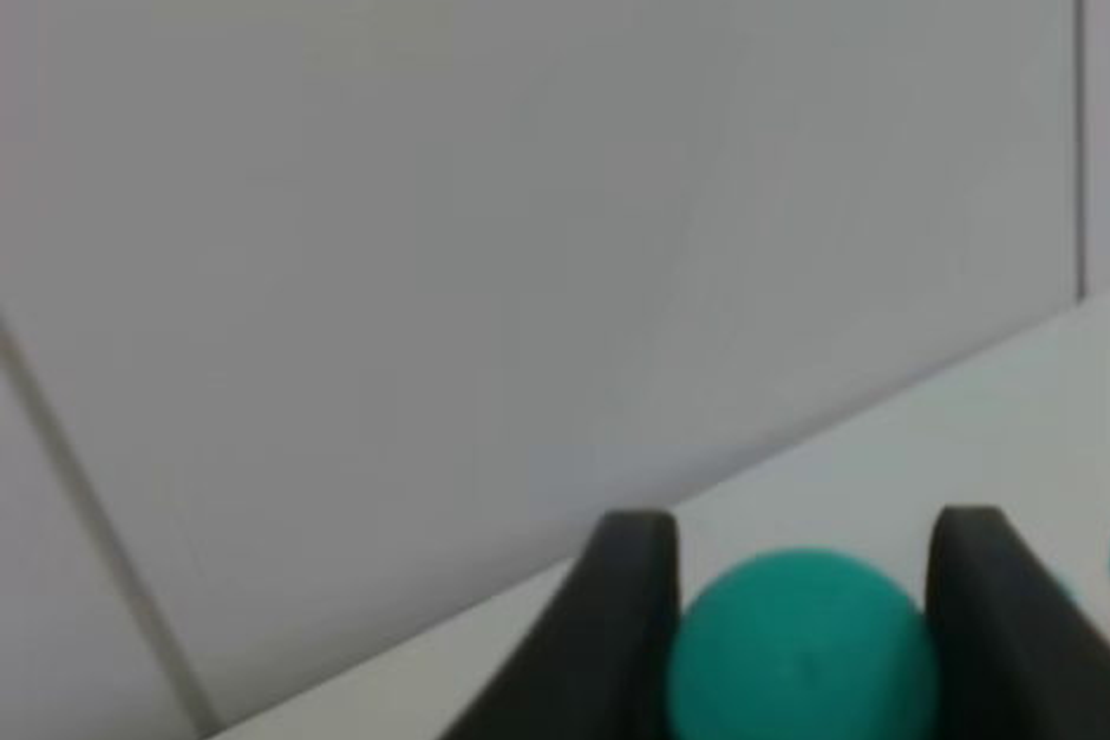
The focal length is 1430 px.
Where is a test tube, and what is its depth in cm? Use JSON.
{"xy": [801, 693], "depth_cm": 10.0}
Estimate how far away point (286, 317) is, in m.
0.453
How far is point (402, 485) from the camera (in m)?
0.512
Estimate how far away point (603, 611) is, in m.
0.096
